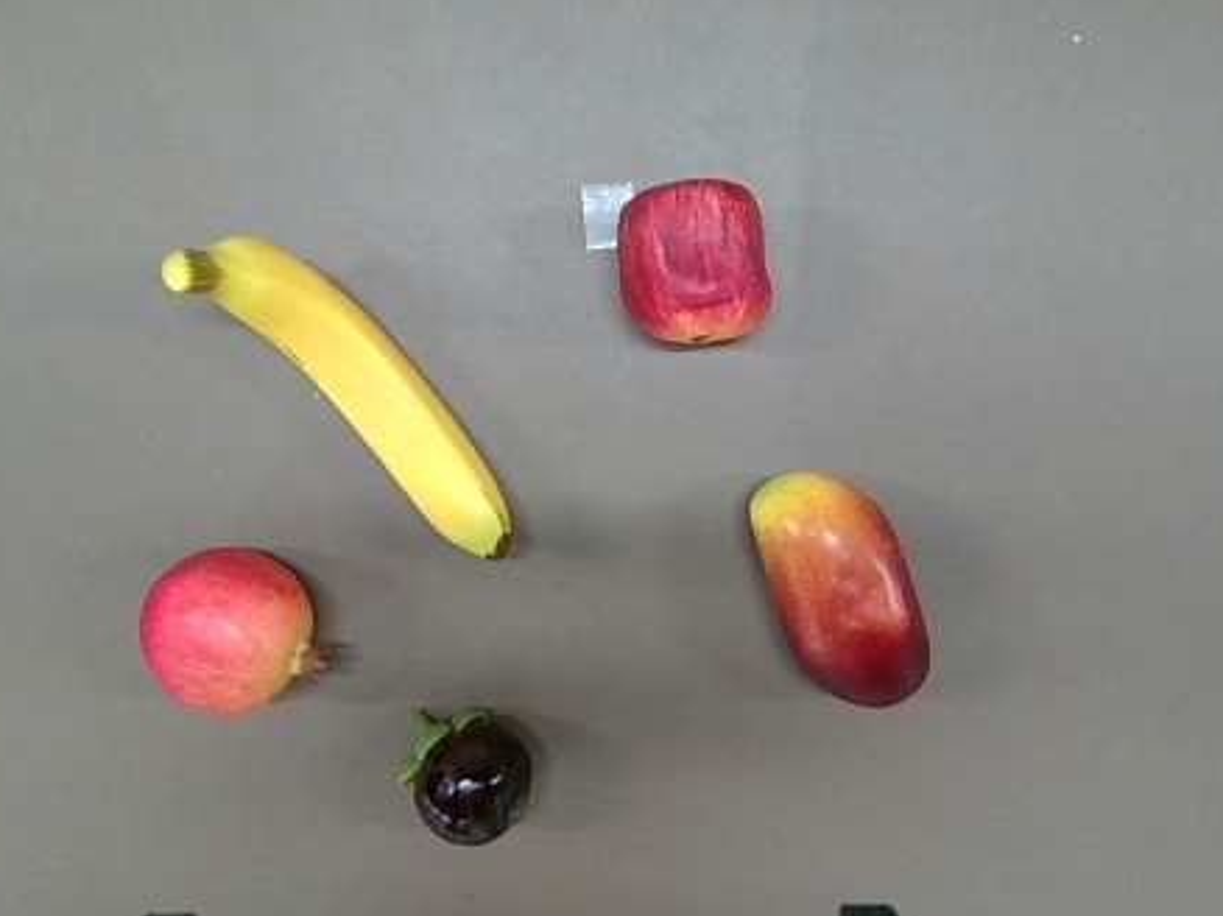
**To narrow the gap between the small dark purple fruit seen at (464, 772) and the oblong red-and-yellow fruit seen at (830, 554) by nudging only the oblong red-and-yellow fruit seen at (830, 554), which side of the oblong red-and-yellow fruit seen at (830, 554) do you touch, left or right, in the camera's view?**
right

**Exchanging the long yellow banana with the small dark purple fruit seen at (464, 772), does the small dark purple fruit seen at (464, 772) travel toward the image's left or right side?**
left

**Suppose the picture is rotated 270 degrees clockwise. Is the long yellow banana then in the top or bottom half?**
bottom

